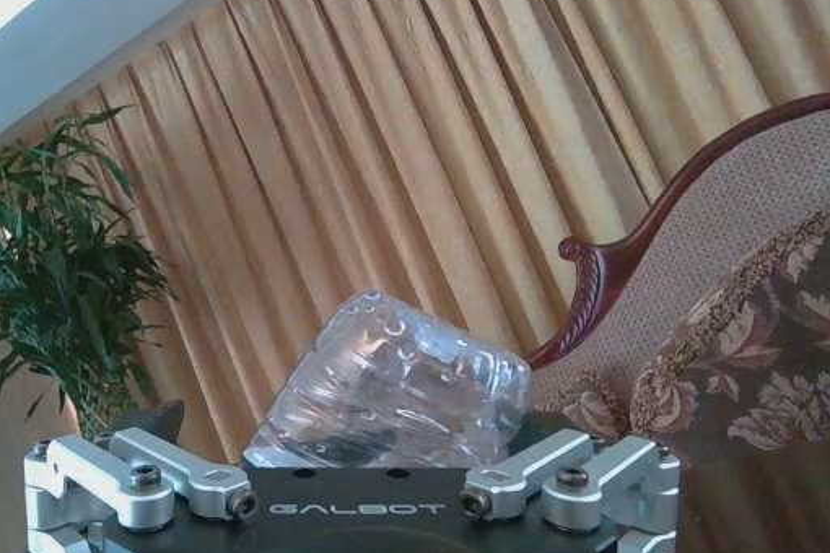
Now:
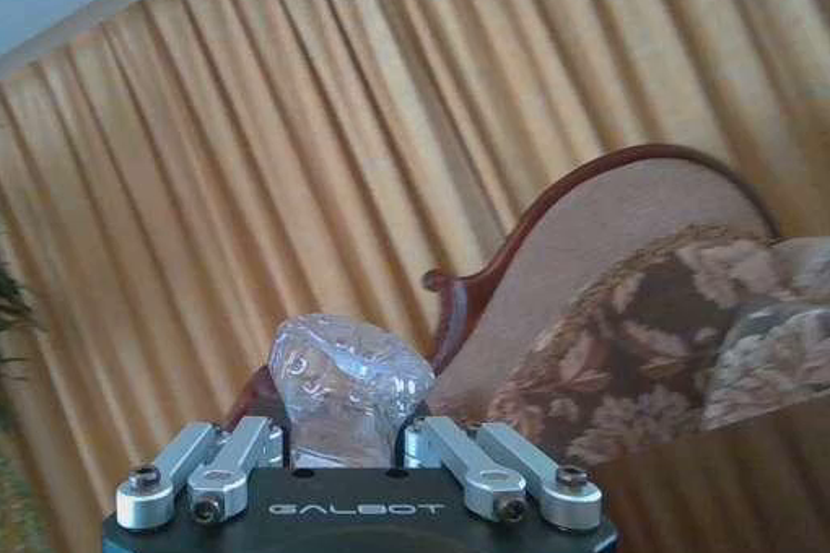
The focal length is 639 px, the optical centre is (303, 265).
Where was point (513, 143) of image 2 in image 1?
[659, 99]
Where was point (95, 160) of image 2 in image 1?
[220, 134]
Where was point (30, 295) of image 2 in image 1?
[163, 265]
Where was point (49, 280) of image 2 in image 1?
[180, 251]
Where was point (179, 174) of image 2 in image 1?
[302, 145]
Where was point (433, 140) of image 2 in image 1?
[568, 100]
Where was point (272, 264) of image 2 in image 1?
[396, 233]
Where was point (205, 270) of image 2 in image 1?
[329, 240]
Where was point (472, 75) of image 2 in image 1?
[613, 27]
